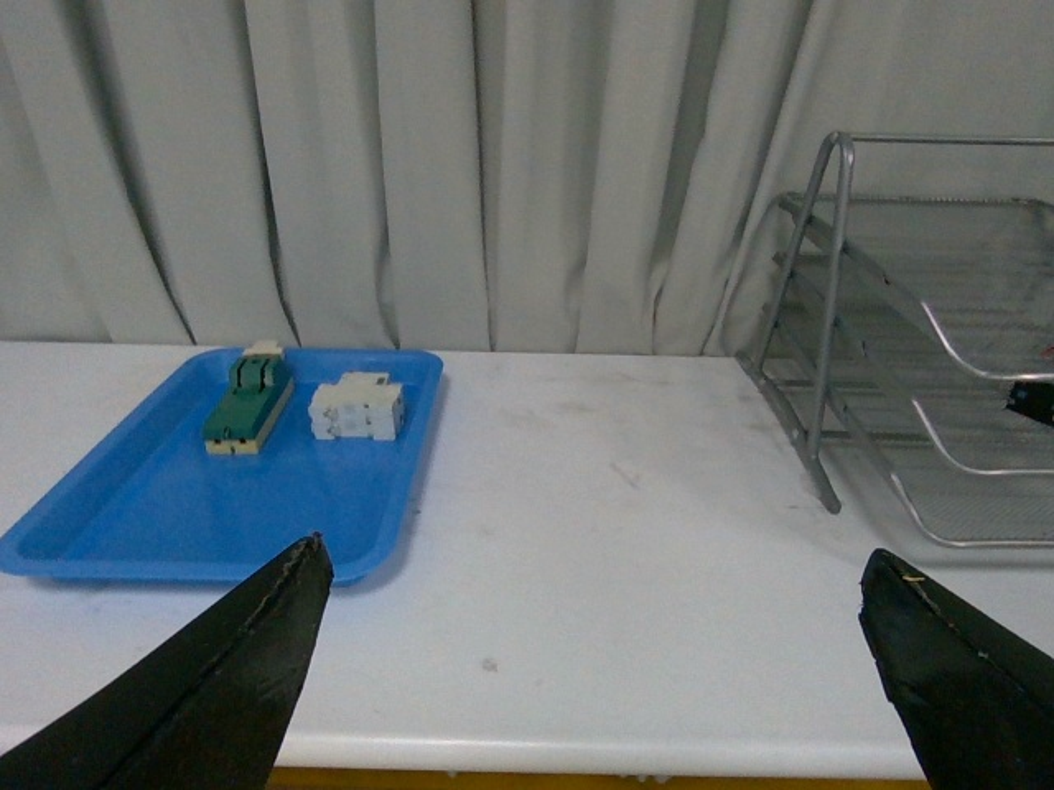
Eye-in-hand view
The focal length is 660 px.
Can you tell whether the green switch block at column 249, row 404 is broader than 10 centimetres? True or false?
False
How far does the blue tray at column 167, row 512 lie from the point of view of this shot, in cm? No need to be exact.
Approximately 51 centimetres
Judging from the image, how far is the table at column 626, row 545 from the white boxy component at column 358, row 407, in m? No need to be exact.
Approximately 0.27 metres
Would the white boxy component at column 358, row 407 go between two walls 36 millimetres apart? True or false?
False
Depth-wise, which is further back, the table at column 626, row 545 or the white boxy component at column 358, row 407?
The white boxy component
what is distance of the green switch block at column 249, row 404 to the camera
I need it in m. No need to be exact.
Approximately 0.60 metres
